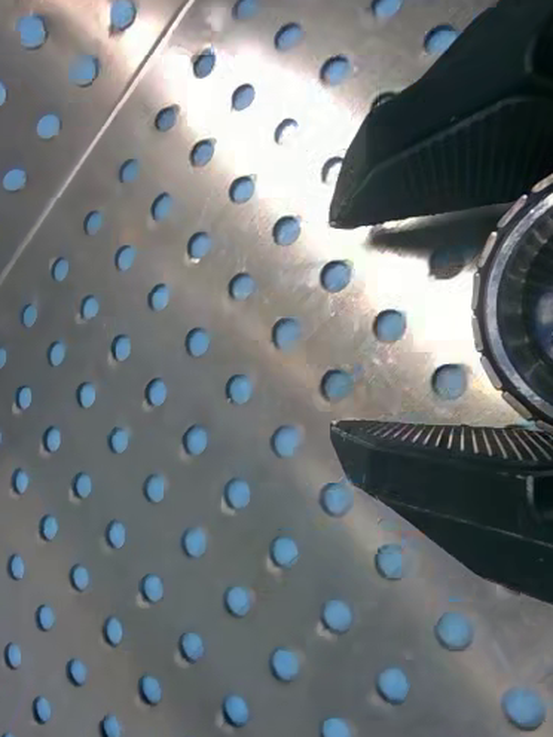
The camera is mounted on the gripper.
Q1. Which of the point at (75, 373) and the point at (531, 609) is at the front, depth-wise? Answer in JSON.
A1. {"answer": "point at (531, 609)"}

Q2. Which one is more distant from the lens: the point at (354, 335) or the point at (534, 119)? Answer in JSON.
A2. {"answer": "point at (354, 335)"}

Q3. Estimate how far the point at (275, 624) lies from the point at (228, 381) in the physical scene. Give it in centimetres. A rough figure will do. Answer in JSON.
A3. {"answer_cm": 5}

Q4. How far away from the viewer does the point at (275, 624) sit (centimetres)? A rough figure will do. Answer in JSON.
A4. {"answer_cm": 12}

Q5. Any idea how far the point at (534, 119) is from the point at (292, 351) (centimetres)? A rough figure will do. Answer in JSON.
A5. {"answer_cm": 7}

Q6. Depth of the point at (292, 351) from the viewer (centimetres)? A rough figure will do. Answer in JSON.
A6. {"answer_cm": 12}

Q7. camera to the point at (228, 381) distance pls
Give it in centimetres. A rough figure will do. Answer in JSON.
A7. {"answer_cm": 13}

